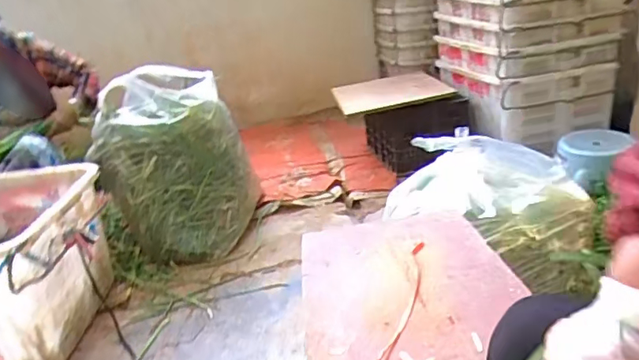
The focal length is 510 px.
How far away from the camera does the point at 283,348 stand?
1.180 meters

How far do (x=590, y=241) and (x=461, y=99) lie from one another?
976 millimetres

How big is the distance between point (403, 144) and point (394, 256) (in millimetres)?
1114

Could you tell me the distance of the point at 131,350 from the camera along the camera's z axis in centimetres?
123.0

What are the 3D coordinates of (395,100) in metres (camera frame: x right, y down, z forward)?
(0.286, -0.298, 1.922)

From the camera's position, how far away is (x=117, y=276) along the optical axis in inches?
59.26

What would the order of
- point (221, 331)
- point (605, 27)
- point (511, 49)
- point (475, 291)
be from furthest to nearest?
1. point (605, 27)
2. point (511, 49)
3. point (221, 331)
4. point (475, 291)

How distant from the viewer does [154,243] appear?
1540mm

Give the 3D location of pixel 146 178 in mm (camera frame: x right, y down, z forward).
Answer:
(-506, -3, 1495)

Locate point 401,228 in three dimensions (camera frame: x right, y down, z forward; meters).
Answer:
(0.157, 0.093, 0.980)

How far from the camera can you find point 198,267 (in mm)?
1504

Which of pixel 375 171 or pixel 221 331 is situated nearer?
pixel 221 331

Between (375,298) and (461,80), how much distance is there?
150.6 centimetres

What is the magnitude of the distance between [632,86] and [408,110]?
0.888m

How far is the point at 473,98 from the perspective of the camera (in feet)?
6.563

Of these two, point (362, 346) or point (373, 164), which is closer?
point (362, 346)

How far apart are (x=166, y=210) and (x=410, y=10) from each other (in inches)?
62.48

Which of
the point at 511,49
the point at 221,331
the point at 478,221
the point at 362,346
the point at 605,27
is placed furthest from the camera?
the point at 605,27

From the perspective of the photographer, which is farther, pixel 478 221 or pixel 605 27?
pixel 605 27

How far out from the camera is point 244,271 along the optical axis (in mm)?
1486

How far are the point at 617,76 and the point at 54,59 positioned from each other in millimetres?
2035

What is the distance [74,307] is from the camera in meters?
1.231

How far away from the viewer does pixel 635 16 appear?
2.209 metres
